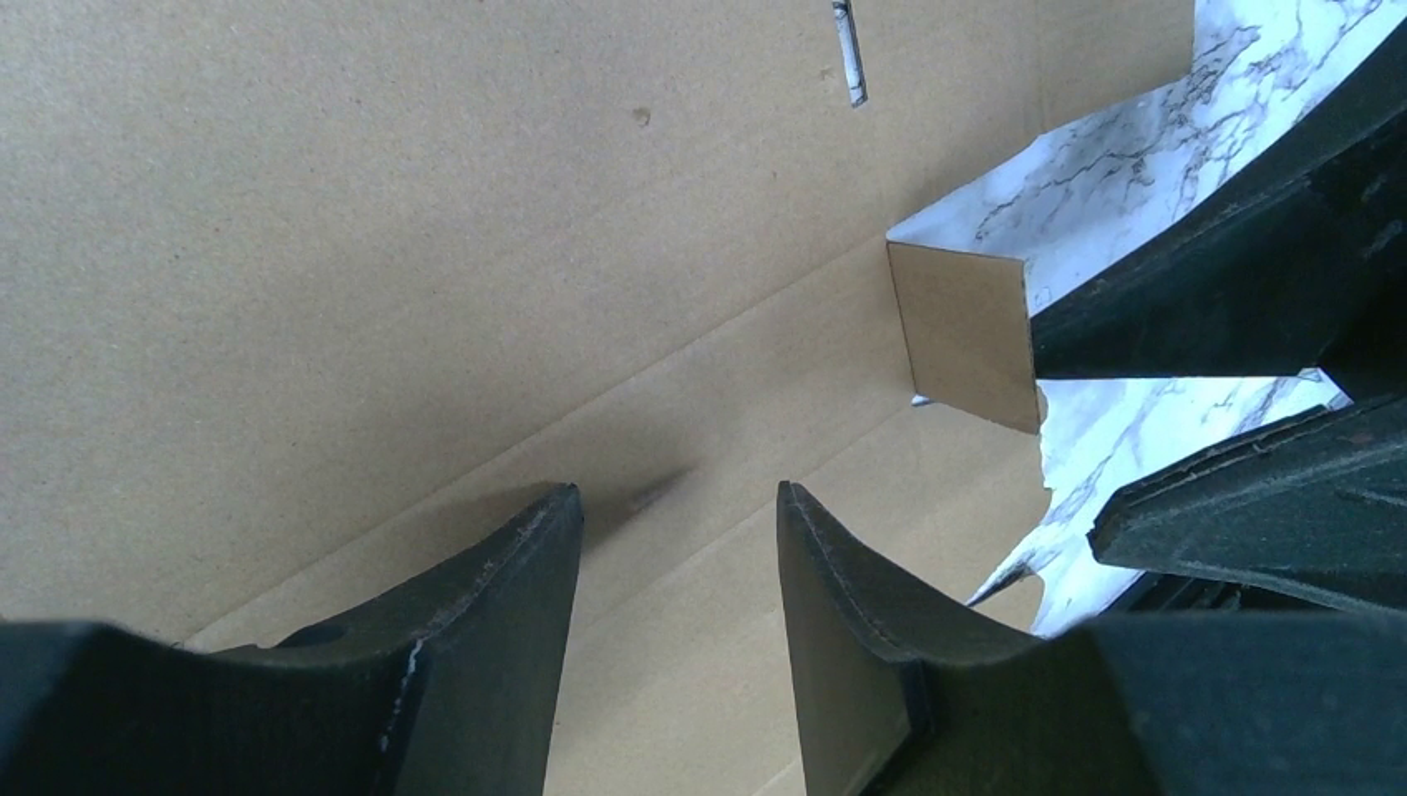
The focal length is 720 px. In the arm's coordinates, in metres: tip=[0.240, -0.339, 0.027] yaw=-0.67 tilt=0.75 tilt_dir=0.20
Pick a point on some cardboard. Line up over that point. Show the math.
Cardboard: pixel (447, 257)
Where the gripper would land: (646, 475)
Gap right in the image: about -0.038 m
Gap up in the image: about 0.050 m
Image right, in the arm's axes = (cos(yaw), sin(yaw)) = (cos(-0.67), sin(-0.67)) = (0.784, -0.621)
Image up, in the arm's axes = (-sin(yaw), cos(yaw)) = (0.621, 0.784)
Move = gap right * image right + gap up * image up = -0.038 * (0.784, -0.621) + 0.050 * (0.621, 0.784) = (0.001, 0.063) m
Goal = tip + move = (0.240, -0.339) + (0.001, 0.063) = (0.241, -0.276) m
Distance to move = sqrt(0.001^2 + 0.063^2) = 0.063 m
Lined up before moving (within 0.02 m)? 0.063 >= 0.02, so no
